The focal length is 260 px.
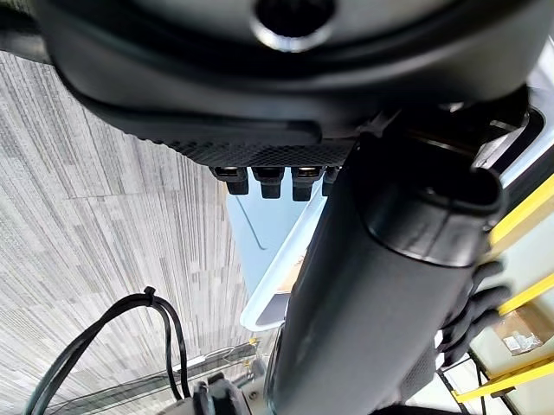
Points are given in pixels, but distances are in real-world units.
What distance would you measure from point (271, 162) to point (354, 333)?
57 millimetres

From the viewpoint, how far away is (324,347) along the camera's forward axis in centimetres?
6.6

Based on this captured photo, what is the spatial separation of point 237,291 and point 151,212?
657 mm

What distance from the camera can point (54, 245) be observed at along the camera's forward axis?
734mm

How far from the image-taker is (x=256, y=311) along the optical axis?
428 millimetres

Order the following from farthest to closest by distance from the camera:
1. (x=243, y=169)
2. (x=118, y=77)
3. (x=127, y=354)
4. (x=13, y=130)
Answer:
(x=127, y=354) → (x=13, y=130) → (x=243, y=169) → (x=118, y=77)

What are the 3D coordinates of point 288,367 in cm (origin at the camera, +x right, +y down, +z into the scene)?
(0.0, 4.6, 8.0)

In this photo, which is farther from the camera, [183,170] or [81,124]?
[183,170]

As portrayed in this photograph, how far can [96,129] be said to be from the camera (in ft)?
1.867

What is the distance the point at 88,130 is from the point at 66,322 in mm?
825

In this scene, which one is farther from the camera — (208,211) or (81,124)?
(208,211)

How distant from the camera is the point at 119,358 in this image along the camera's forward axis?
1.361 metres

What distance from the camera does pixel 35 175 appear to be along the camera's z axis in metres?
0.584

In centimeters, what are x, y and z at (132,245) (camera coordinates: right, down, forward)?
(-50.6, 8.8, 83.9)

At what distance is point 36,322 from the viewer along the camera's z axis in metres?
0.917

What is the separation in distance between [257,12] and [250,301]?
1.384 ft

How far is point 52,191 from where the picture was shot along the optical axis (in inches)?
24.61

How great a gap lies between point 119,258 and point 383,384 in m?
0.984

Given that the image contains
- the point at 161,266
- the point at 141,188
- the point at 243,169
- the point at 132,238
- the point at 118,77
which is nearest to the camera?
the point at 118,77

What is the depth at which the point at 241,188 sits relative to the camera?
0.520 feet

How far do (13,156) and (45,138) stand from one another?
0.079 meters

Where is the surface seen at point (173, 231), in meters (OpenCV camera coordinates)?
(-0.385, 0.045, 0.861)

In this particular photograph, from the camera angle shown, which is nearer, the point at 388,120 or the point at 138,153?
the point at 388,120
